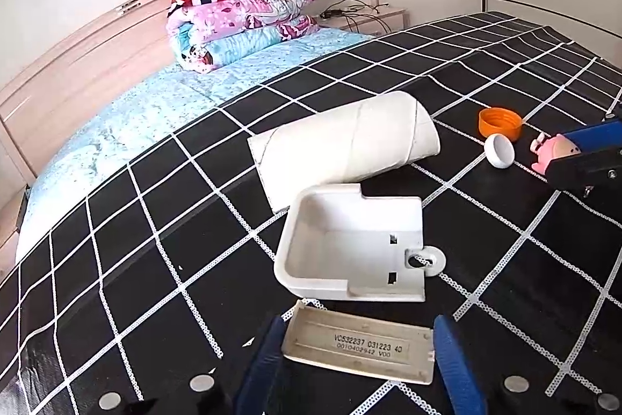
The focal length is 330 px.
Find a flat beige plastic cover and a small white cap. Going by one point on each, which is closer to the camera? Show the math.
Flat beige plastic cover: pixel (357, 349), depth ≈ 11.0 cm
Small white cap: pixel (498, 152), depth ≈ 15.9 cm
Compare the depths: 11.0 < 15.9
Answer: flat beige plastic cover
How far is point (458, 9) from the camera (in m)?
1.380
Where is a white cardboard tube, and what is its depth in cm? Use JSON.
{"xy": [344, 144], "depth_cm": 15.0}
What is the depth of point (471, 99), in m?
0.211
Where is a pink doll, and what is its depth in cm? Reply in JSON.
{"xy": [555, 150], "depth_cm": 14.2}
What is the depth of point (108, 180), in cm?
19.9
